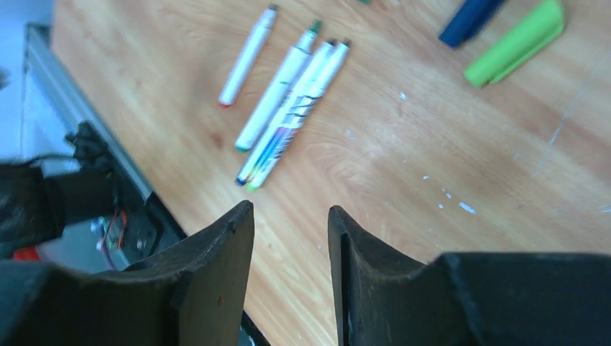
Q: quick q: the surface at (455, 175) farther from cam than the surface at (154, 241)? Format: JSON
A: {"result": false}
Q: Distance, the surface at (239, 223) to the surface at (154, 241)? Measure in cm. Format: JSON
A: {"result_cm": 27.3}
Q: So how far away from us is the surface at (537, 189) in this picture? Measure in cm. Format: JSON
A: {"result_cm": 14.7}
